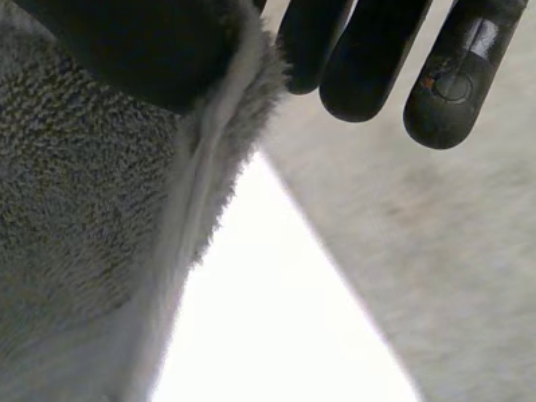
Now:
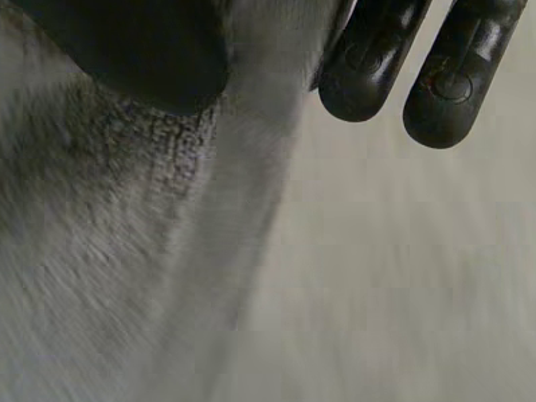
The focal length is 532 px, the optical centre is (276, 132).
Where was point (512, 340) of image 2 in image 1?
out of view
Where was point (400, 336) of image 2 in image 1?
out of view
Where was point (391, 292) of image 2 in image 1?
out of view
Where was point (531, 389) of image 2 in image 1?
out of view
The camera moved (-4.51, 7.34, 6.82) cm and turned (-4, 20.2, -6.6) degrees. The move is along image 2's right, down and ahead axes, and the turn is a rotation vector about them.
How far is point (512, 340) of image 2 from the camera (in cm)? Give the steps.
Same point in image 1: out of view, so can't triangulate
Depth: about 61.3 cm
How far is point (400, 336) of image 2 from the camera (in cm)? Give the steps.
Same point in image 1: out of view, so can't triangulate
Depth: about 62.7 cm
